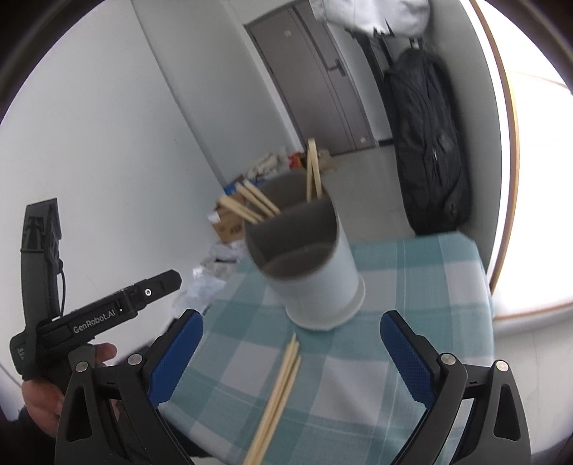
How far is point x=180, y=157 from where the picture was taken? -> About 1113 mm.
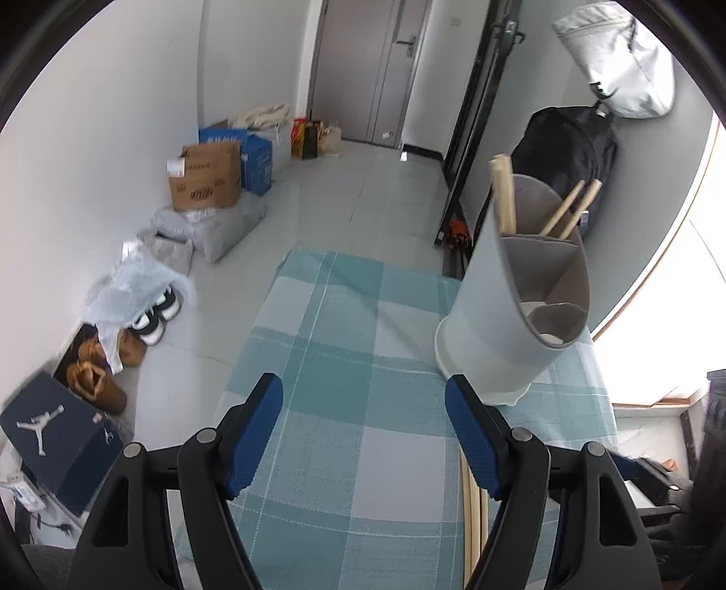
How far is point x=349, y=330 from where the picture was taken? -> About 269 mm.
